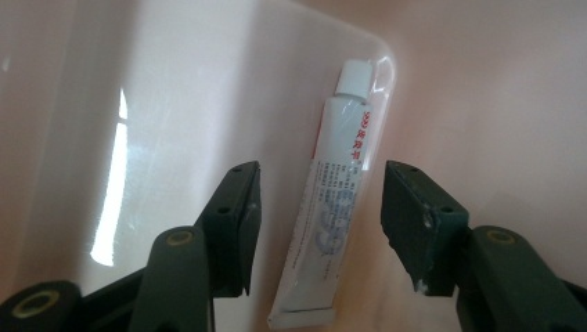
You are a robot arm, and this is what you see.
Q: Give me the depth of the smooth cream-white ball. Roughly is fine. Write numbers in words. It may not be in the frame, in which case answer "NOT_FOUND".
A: NOT_FOUND
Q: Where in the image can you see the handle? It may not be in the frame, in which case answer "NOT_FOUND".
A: NOT_FOUND
